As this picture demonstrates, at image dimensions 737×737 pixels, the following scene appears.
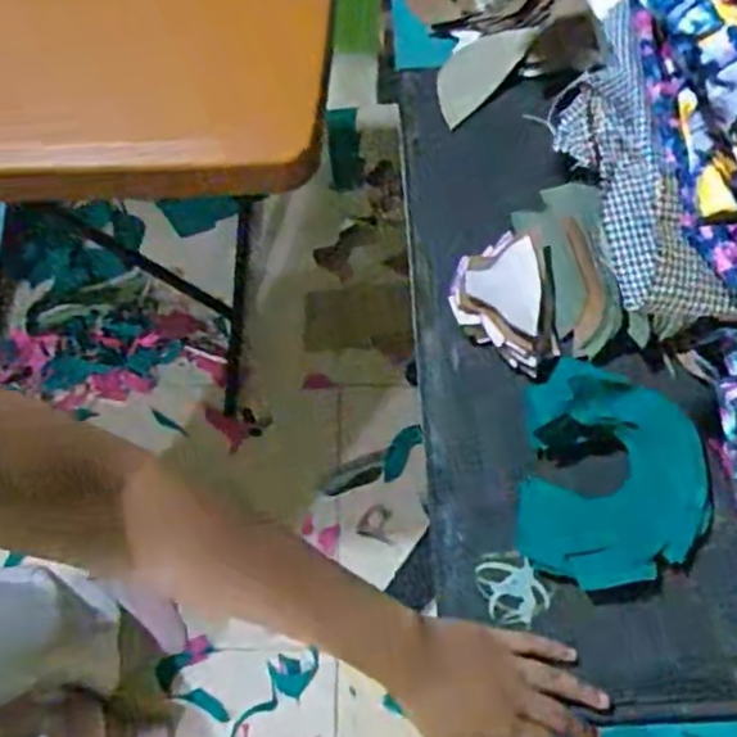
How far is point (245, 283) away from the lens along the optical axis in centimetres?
135.4

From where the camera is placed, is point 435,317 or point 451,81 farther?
point 451,81

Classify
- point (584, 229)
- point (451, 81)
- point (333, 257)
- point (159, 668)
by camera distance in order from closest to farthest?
point (584, 229) → point (451, 81) → point (159, 668) → point (333, 257)

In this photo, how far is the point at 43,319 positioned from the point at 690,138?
1.158 metres

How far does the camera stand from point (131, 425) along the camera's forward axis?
1213 mm

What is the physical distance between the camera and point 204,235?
1.349 meters

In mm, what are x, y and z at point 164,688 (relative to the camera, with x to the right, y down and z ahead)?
(-293, 461, 1082)

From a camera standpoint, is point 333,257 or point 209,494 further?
point 333,257

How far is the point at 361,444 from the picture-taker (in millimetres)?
1213

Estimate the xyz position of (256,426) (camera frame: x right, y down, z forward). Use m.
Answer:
(-0.185, 0.096, 1.237)

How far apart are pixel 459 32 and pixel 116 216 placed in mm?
822

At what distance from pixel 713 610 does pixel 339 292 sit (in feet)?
2.988

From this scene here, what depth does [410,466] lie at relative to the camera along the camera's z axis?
1.185 m

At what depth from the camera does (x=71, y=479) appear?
1.174m

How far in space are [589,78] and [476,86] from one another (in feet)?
1.123

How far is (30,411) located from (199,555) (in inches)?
14.02

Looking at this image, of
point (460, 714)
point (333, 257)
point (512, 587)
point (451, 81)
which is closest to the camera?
point (460, 714)

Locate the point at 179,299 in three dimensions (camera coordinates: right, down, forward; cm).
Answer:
(-32.3, -11.7, 128.3)

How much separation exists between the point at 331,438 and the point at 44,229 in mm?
613

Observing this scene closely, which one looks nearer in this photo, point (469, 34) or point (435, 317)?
point (435, 317)

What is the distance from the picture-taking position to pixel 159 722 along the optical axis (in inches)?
42.14

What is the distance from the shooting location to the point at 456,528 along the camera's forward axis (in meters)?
0.547

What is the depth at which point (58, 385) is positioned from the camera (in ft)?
3.966
